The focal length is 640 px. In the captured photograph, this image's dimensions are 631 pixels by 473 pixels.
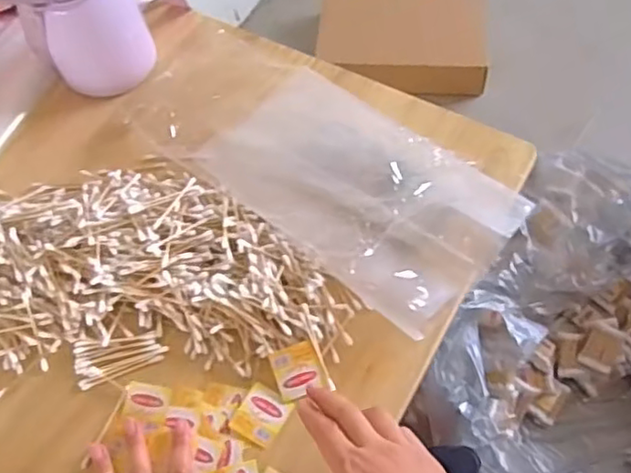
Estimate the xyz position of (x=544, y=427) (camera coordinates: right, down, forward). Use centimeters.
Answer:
(35.8, 29.9, 98.2)

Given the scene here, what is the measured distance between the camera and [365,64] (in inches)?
54.22

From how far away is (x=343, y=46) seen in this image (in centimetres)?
136.7

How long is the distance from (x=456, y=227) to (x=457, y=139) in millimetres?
124

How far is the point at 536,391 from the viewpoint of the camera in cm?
98.5

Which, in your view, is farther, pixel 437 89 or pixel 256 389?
pixel 437 89

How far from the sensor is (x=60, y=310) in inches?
22.64

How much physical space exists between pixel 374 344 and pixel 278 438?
11.1 centimetres

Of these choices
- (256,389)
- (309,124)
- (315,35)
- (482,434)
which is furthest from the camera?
(315,35)

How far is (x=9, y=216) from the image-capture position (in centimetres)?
60.8

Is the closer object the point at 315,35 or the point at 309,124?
the point at 309,124

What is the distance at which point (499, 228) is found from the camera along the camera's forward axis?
1.883 feet

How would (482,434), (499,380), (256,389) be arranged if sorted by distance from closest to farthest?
(256,389), (482,434), (499,380)

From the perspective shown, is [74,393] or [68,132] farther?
[68,132]

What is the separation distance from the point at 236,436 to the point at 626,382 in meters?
0.756

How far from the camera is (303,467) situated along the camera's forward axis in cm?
50.8

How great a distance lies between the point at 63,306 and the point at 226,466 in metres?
0.201

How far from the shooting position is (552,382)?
0.986m

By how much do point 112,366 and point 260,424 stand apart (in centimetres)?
13.9

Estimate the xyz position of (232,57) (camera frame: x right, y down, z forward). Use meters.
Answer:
(-0.090, -0.194, 0.703)

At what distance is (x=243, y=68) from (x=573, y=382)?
0.711 metres

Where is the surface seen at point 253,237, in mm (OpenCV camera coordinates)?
(-56, 1, 590)

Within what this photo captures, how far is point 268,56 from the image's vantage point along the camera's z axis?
71.0 cm
